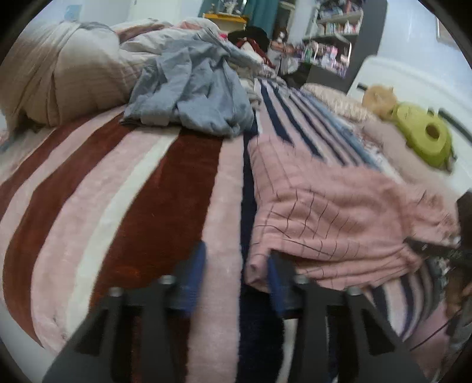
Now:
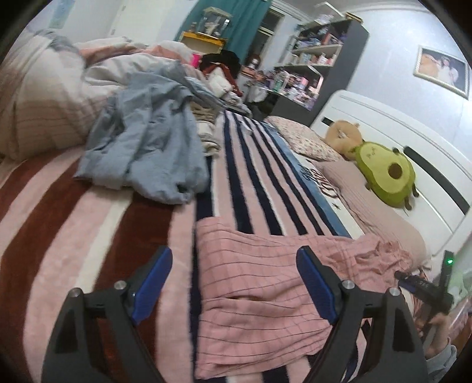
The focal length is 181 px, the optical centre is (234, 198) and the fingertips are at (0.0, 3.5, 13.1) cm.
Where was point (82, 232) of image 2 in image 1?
[127, 158]
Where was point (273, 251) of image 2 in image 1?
[328, 170]
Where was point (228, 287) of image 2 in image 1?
[287, 182]
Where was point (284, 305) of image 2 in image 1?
[346, 215]
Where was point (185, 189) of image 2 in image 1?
[232, 124]
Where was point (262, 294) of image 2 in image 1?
[323, 193]
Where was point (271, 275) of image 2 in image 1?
[329, 185]
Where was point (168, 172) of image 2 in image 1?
[215, 108]
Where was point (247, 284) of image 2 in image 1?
[307, 181]
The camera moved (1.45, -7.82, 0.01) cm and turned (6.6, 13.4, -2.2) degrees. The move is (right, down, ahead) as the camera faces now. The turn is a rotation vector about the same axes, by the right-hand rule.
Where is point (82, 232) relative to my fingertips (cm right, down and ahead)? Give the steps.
Same point in image 1: (127, 158)
Lens distortion: too large to triangulate
Depth ≈ 16.3 cm
Right of the camera ≈ -19.0 cm
Down from the camera ≈ 4.3 cm
Offset = (right, down, depth) − fingertips = (-19.0, 4.3, 16.3) − (0.0, 3.5, 13.1) = (-19.0, 0.8, 3.2) cm
Between the fingers? no
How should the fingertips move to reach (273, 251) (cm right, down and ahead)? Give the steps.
Same point in image 1: (328, 170)
Lens distortion: too large to triangulate
Depth ≈ 22.3 cm
Right of the camera ≈ 5.0 cm
Down from the camera ≈ 6.9 cm
Offset = (right, down, depth) − fingertips = (5.0, 6.9, 22.3) − (0.0, 3.5, 13.1) = (5.0, 3.4, 9.2) cm
Between the fingers? no
